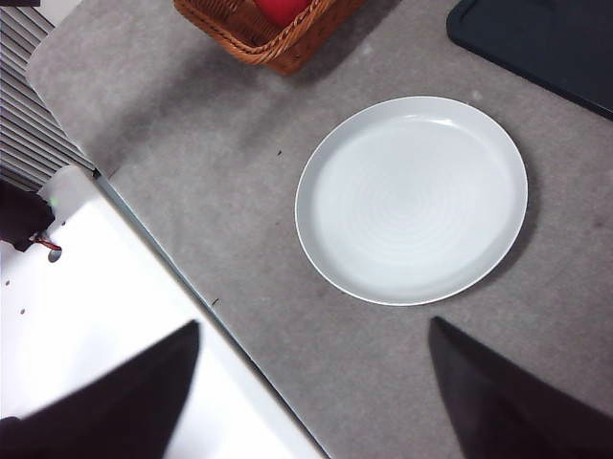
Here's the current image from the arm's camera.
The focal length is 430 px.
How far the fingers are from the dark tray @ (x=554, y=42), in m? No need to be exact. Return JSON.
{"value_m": 0.37}
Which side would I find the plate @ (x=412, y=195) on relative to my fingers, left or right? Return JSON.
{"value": "right"}
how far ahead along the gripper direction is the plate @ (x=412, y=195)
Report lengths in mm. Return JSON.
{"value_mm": 246}
